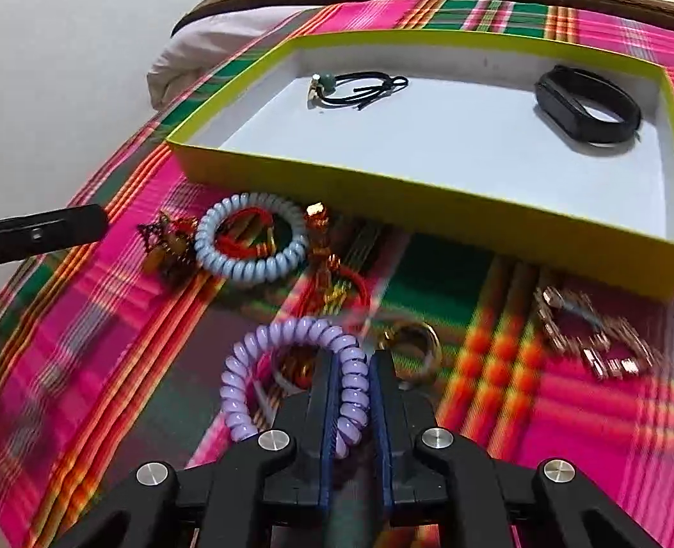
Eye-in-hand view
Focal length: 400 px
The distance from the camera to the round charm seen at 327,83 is 26 cm.
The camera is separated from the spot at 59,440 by 15 cm.
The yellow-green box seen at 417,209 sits 15 cm from the camera.
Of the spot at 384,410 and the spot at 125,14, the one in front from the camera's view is the spot at 384,410.
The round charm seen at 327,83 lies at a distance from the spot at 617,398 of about 26 cm.
